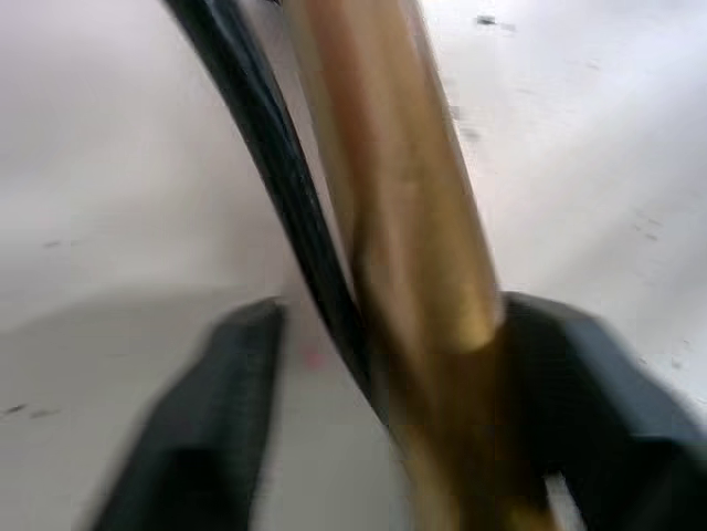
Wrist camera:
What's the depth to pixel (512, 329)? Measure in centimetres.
8.2
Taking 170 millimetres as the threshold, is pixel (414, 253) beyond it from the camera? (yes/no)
no
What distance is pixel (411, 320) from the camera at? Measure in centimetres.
7.6
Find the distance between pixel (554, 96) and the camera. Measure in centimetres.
14.1
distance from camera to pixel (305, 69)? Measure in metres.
0.083
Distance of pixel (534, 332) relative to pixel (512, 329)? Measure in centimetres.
0.6
